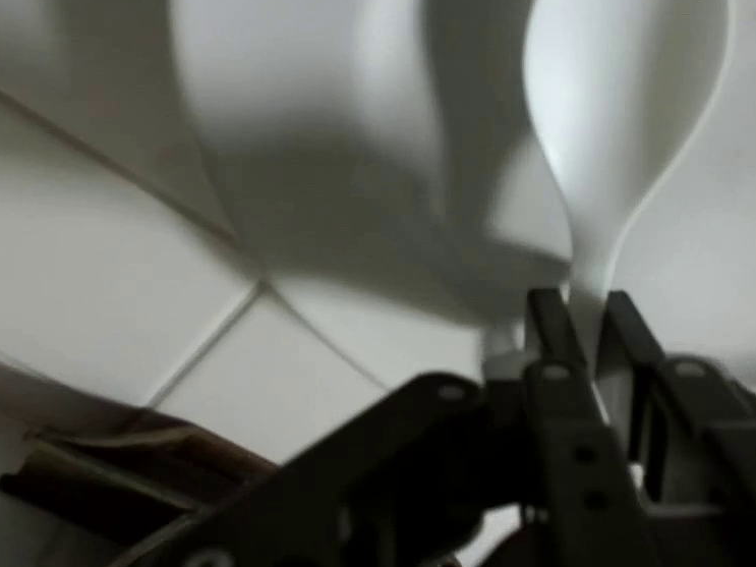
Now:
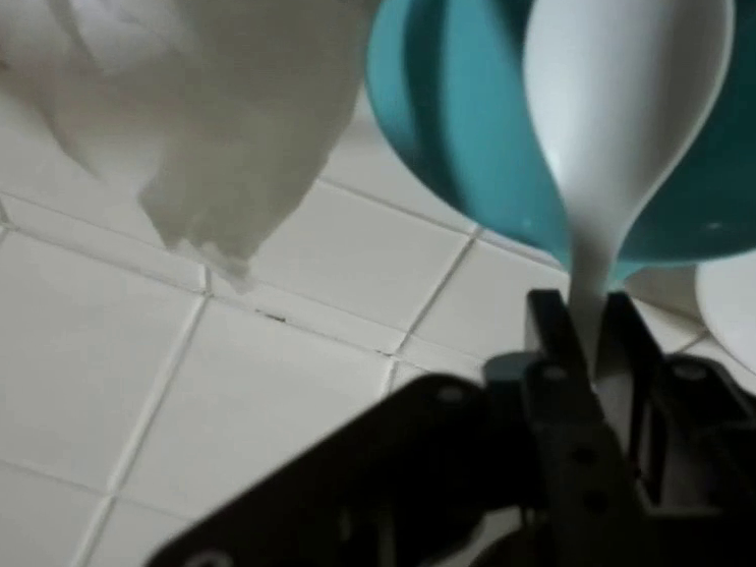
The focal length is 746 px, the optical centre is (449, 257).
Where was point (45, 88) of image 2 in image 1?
out of view
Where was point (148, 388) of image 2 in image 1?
out of view
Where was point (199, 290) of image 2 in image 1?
out of view
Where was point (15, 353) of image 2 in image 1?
out of view
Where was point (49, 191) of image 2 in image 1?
out of view
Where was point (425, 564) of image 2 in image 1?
on the gripper
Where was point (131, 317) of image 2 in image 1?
out of view
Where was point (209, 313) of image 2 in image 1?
out of view
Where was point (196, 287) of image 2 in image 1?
out of view
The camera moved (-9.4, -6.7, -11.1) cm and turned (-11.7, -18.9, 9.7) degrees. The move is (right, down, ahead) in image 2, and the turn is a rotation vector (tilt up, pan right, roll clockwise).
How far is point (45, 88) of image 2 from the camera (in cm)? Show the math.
In image 1: out of view, so can't triangulate
Depth: about 20.4 cm
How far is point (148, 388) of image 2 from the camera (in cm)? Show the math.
In image 1: out of view, so can't triangulate
Depth: about 38.1 cm
